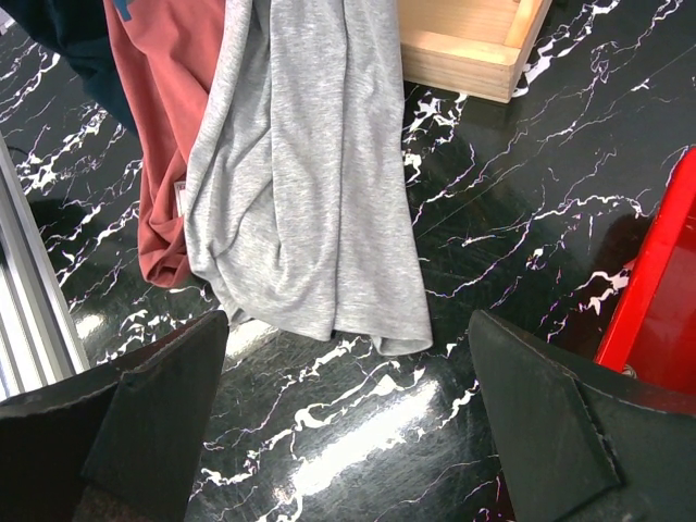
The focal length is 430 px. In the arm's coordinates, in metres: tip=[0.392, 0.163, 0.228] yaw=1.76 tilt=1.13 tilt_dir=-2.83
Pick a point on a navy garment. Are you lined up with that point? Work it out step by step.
Navy garment: pixel (71, 27)
Where the gripper would land if lowered straight down: (413, 349)
Error right in the picture ≈ -0.279 m
Error up in the picture ≈ 0.276 m
Picture right, in the arm's axes = (cos(yaw), sin(yaw)) = (cos(1.76), sin(1.76)) = (-0.188, 0.982)
Picture up, in the arm's axes = (-sin(yaw), cos(yaw)) = (-0.982, -0.188)
Move = error right * picture right + error up * picture up = -0.279 * (-0.188, 0.982) + 0.276 * (-0.982, -0.188) = (-0.219, -0.326) m
Goal = tip + move = (0.392, 0.163) + (-0.219, -0.326) = (0.173, -0.163) m
Distance to move = sqrt((-0.219)^2 + (-0.326)^2) = 0.393 m
Lined up (within 0.02 m)? 0.393 >= 0.02, so no
